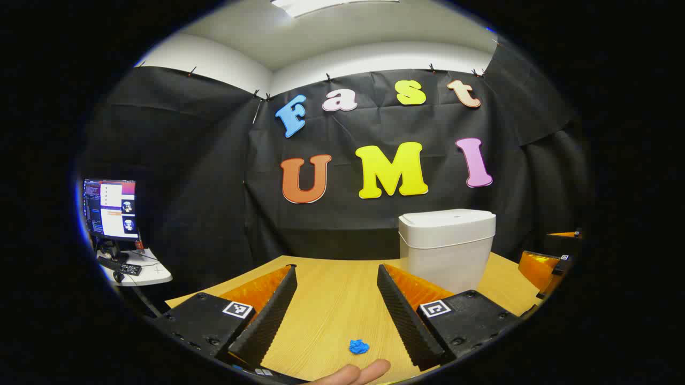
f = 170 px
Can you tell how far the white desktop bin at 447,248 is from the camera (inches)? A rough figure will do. Approx. 11 in
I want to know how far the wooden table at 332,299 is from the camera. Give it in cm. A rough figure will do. Approx. 45 cm
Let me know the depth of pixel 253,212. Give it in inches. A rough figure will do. Approx. 39 in
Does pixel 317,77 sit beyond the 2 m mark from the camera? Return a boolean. False
